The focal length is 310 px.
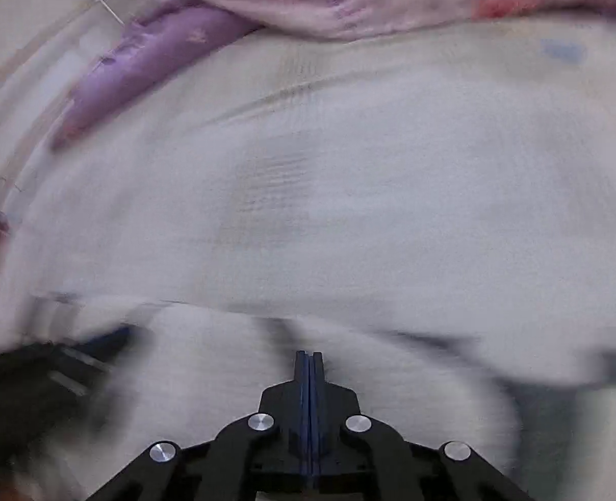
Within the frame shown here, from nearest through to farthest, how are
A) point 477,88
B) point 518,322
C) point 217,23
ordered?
point 518,322 < point 477,88 < point 217,23

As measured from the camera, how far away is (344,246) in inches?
7.35

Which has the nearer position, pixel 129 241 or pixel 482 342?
pixel 482 342

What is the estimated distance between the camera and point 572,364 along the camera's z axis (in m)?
0.104

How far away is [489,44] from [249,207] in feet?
1.002

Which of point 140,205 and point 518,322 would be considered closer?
point 518,322

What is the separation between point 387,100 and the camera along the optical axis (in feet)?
0.816

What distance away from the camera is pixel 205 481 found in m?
0.051

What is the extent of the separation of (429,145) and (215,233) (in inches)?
6.62

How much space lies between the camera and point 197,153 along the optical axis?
0.301 m

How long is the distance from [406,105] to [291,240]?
153 millimetres

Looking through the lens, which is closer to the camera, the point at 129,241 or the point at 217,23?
the point at 129,241

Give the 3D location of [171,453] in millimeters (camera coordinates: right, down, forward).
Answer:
(-33, 47, 59)

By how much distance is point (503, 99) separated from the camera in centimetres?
20.2

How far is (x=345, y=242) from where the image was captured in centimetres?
18.8

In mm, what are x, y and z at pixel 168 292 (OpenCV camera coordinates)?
(-104, 29, 219)

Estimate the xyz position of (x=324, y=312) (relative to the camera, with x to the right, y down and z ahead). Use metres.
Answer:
(0.009, 0.033, 0.168)

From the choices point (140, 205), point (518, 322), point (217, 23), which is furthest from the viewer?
point (217, 23)

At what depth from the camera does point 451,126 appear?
208 mm

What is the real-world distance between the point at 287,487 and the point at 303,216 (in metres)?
0.168

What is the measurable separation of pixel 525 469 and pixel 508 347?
0.194 ft

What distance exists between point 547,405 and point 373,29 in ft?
1.296

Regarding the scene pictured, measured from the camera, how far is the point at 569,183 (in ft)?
0.471
